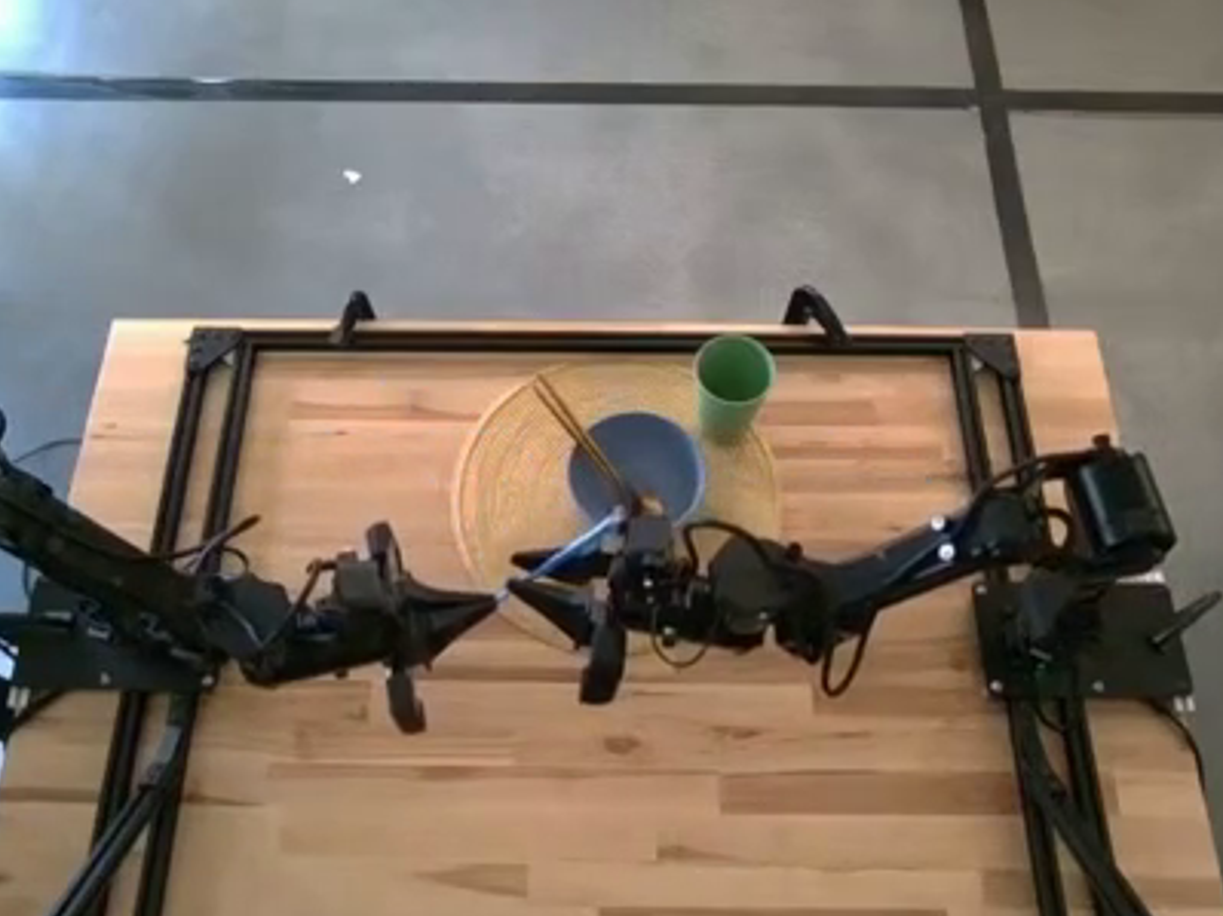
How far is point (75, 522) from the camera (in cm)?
73.2
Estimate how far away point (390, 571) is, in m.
0.86
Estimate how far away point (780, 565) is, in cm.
73.6
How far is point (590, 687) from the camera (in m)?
0.75
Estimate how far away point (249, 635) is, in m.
0.73
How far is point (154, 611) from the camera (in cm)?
77.9
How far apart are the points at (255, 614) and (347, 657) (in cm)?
10.0
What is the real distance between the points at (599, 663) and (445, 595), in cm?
16.8
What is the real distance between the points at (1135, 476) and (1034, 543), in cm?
8.6
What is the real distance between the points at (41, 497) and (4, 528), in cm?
3.2
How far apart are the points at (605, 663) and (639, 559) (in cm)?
8.3
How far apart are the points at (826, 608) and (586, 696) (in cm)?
20.6
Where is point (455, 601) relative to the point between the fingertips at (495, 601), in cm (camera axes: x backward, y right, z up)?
0.9, -3.3, 0.1
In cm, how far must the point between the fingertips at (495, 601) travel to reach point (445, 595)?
4.2
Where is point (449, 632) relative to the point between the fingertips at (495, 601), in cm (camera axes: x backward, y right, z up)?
0.3, -3.9, -2.6
